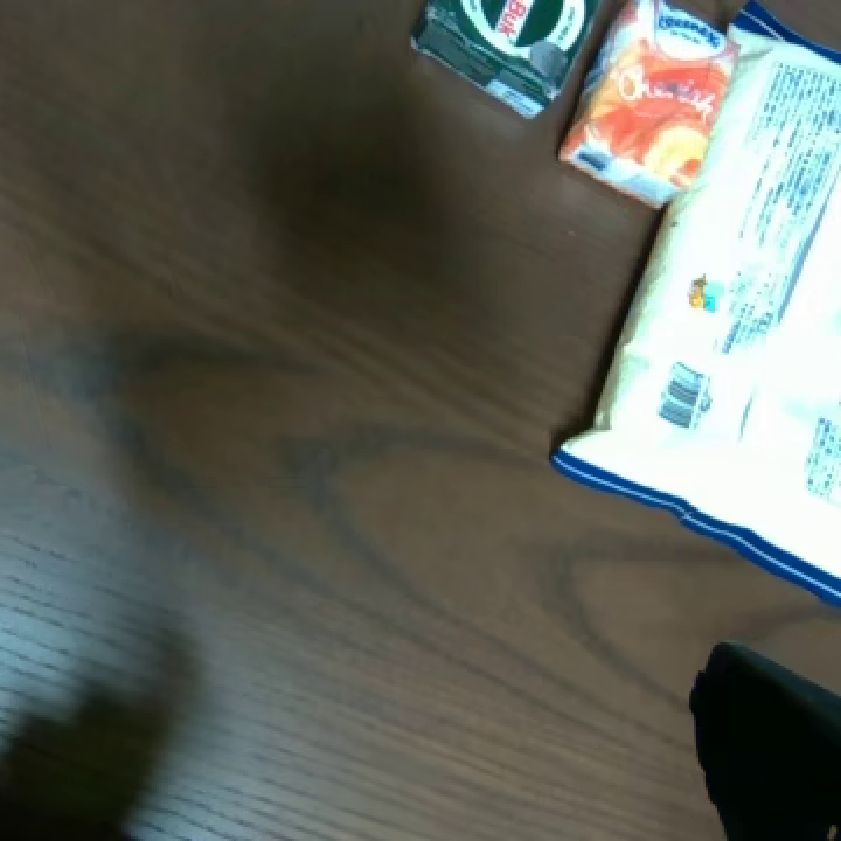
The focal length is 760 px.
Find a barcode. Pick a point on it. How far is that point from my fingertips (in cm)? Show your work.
Where the fingertips would meet: at (314, 691), depth ≈ 9.5 cm
Barcode: at (683, 395), depth ≈ 29.5 cm
Ahead = object depth - fingertip depth = 29.5 - 9.5 = 20.0 cm
Right of the fingertips ≈ 14.2 cm
Down from the fingertips ≈ -4.4 cm
Straight-line distance = √(ahead² + right² + down²) = √(20.0² + 14.2² + (-4.4)²) = 24.9 cm
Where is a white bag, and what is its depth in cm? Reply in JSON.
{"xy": [746, 435], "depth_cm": 29.3}
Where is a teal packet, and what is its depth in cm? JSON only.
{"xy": [508, 43], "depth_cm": 29.1}
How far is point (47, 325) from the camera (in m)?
0.267
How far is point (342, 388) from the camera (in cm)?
29.3
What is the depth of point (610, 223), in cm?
32.8
